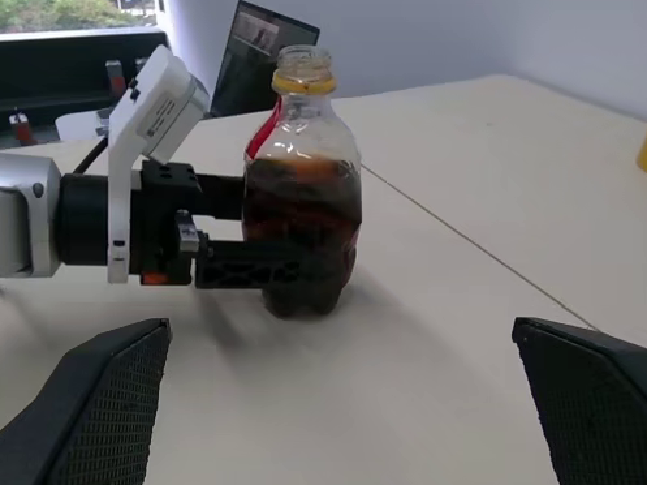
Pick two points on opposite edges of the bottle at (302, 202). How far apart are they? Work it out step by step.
Physical size ≈ 15.0 cm
Edges: (302, 46), (302, 310)
Size in the image = 310 - 46 = 264 px
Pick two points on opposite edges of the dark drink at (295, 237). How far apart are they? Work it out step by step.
Physical size ≈ 6.3 cm
Edges: (245, 237), (356, 237)
Size in the image = 356 - 245 = 111 px
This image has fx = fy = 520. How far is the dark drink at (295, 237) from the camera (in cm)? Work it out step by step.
Distance = focal length * physical size / size in the image = 520 * 6.3 / 111 = 29.5 cm
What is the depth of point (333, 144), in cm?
27.3
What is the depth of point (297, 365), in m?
0.289
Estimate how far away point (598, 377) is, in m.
0.076
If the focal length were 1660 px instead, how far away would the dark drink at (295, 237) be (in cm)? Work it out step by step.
Distance = focal length * physical size / size in the image = 1660 * 6.3 / 111 = 94.2 cm
